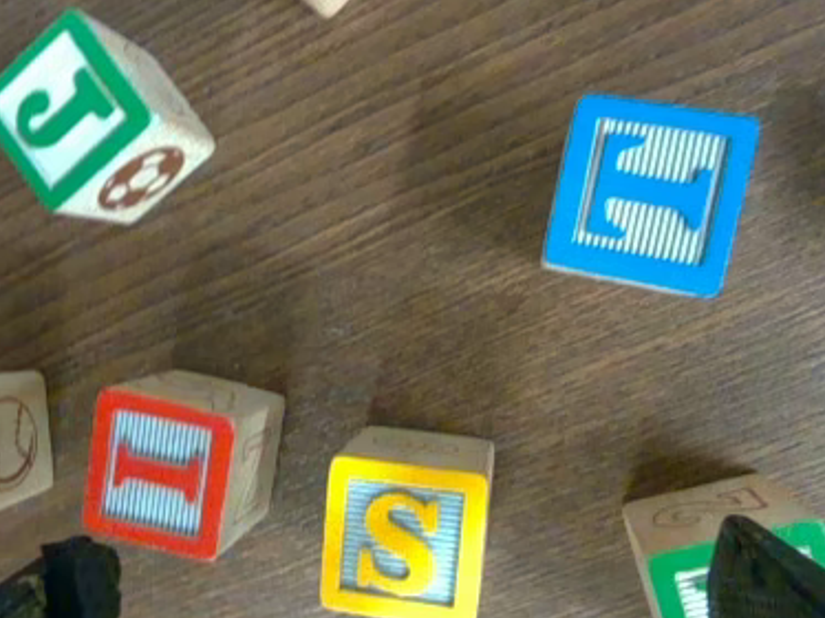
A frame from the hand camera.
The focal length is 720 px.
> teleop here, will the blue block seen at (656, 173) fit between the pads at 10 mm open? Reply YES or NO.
NO
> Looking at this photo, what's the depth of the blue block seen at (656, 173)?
Somewhere near 12.3 cm.
